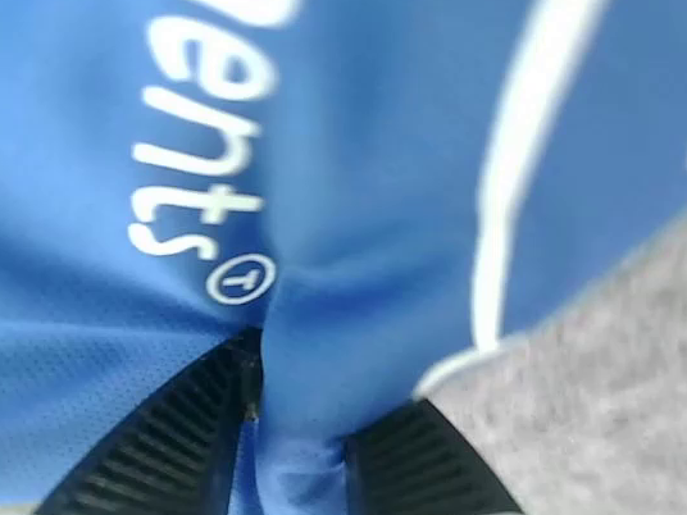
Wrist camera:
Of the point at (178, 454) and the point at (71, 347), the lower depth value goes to the point at (178, 454).
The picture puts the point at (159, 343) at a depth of 12 centimetres.
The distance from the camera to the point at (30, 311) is 11 centimetres.
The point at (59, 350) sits 12 centimetres from the camera.
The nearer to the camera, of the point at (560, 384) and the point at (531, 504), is the point at (560, 384).
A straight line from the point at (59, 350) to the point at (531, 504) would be 16 centimetres long.
